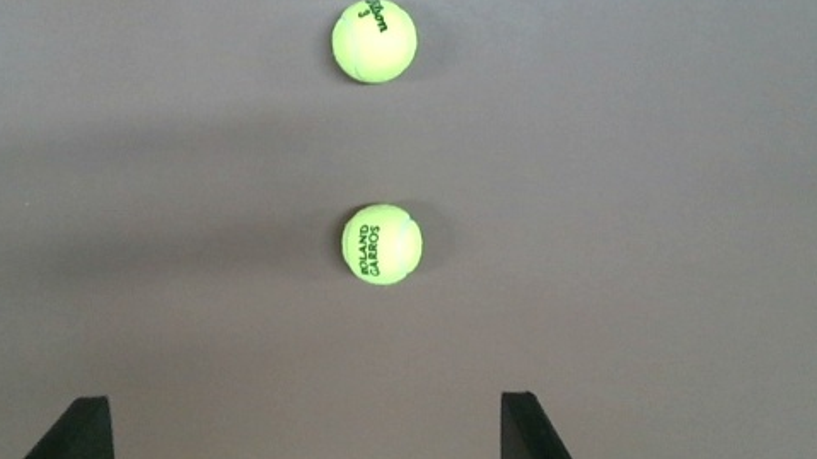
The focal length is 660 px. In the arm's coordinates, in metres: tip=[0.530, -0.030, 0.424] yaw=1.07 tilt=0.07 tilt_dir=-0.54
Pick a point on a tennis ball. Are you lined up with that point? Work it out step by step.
Tennis ball: pixel (374, 38)
Going straight down, the gripper lands at: (334, 140)
Offset right in the picture ≈ 0.033 m
Offset up in the picture ≈ 0.089 m
Picture right, in the arm's axes = (cos(yaw), sin(yaw)) = (cos(1.07), sin(1.07)) = (0.480, 0.877)
Picture up, in the arm's axes = (-sin(yaw), cos(yaw)) = (-0.877, 0.480)
Move = offset right * picture right + offset up * picture up = 0.033 * (0.480, 0.877) + 0.089 * (-0.877, 0.480) = (-0.062, 0.072) m
Target = tip + move = (0.530, -0.030) + (-0.062, 0.072) = (0.468, 0.042) m
Distance to move = sqrt((-0.062)^2 + 0.072^2) = 0.095 m
Lined up (within 0.02 m)? 0.095 >= 0.02, so no
